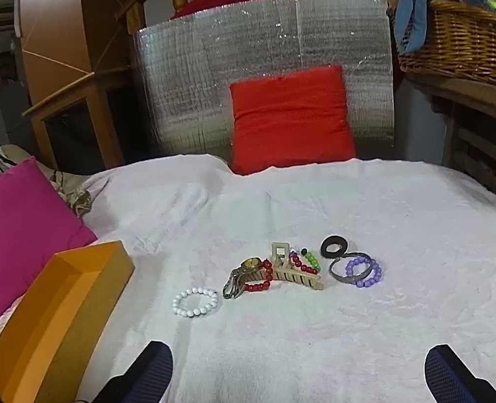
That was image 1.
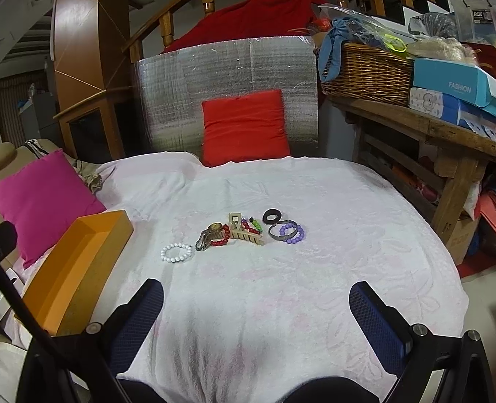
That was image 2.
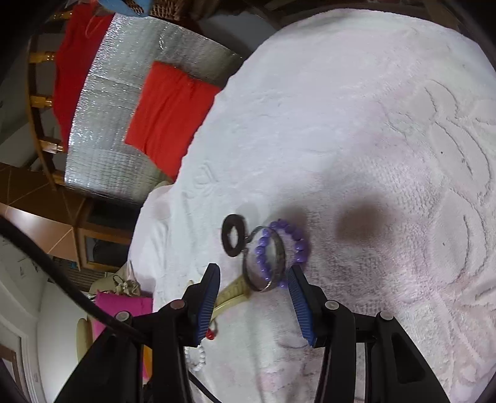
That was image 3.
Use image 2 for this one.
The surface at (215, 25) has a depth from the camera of 88 cm.
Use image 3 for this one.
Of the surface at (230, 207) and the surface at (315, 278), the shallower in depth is the surface at (315, 278).
